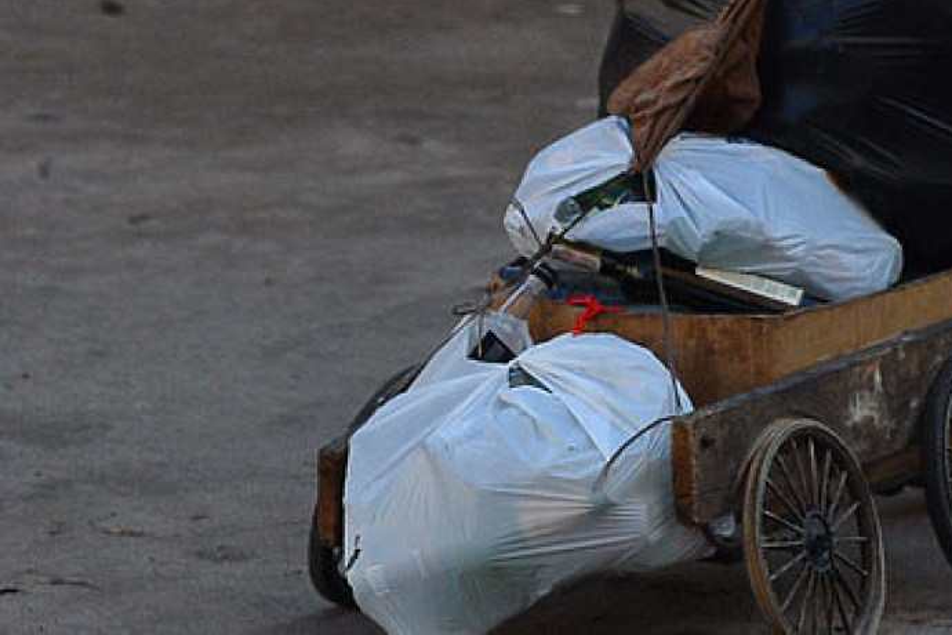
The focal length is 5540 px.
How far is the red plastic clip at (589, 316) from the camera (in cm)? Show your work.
Opposite edges: (565, 332), (621, 311)
Actual size: about 7.4 cm
Size in pixels = sqrt((621 - 565)^2 + (332 - 311)^2) = 60 px
Depth = focal length * actual size / size in pixels = 5540 * 7.4 / 60 = 683.3 cm
